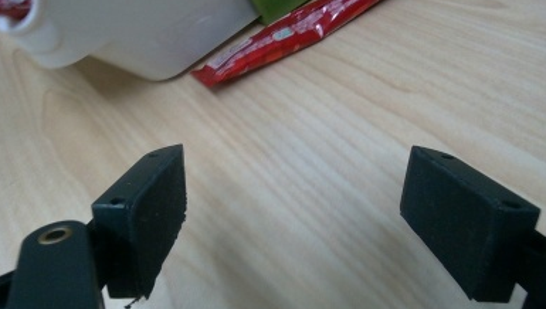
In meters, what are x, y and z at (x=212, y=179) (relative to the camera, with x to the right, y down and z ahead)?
(-0.026, 0.011, 0.132)

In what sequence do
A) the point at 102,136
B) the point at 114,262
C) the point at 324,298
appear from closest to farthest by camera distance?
the point at 114,262 → the point at 324,298 → the point at 102,136

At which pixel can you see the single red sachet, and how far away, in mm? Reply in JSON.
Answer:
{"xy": [297, 31], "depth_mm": 173}

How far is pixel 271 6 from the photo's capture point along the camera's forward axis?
0.579 feet

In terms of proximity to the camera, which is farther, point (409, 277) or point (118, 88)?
point (118, 88)

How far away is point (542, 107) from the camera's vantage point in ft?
0.458

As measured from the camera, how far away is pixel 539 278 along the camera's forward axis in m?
0.061

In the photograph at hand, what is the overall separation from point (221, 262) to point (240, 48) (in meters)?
0.112

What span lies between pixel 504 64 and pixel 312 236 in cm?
13.2

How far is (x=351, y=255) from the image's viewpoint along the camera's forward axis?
0.110 m

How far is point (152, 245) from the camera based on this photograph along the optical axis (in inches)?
2.84

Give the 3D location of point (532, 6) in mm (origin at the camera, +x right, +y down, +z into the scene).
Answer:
(148, -85, 180)

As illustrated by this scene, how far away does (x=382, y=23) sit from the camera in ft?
0.595

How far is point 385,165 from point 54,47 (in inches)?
5.54

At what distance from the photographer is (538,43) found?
16.2 cm

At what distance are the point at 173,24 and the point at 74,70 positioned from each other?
8.0 cm

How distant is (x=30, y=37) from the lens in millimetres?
112

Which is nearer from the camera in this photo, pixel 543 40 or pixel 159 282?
pixel 159 282
